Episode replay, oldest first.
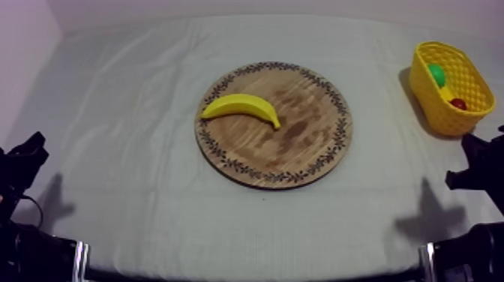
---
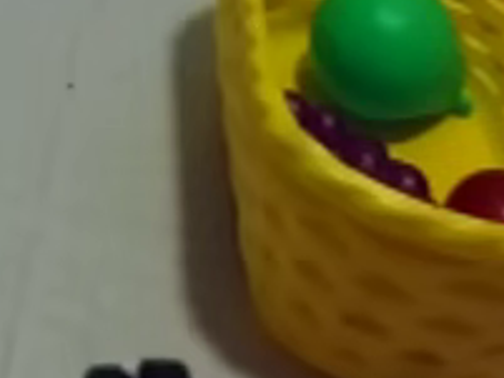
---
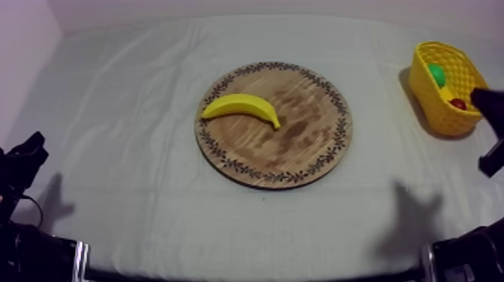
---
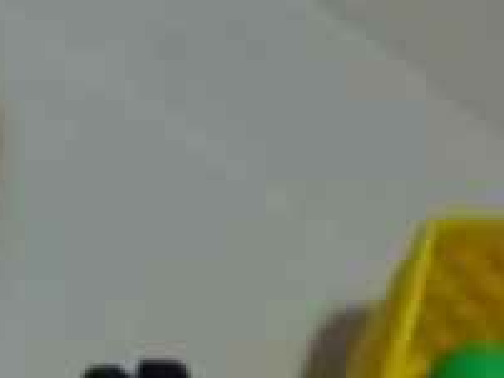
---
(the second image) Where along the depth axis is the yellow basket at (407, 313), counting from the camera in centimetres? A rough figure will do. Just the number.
27

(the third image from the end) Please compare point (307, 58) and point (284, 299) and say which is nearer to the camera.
point (284, 299)

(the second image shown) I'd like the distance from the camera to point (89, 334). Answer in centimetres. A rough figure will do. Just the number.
31

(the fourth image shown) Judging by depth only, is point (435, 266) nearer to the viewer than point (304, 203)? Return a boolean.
true

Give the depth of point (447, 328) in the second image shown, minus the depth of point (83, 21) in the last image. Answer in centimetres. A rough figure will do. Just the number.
-28

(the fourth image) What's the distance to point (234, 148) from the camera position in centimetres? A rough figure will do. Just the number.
55

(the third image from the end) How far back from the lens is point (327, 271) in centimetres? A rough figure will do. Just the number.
27

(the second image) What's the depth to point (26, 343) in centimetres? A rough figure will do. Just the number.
30

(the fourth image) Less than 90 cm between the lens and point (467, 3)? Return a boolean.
true

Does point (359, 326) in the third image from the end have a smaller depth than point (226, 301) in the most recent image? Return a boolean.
true

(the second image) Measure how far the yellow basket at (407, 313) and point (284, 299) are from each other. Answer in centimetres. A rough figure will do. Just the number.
4

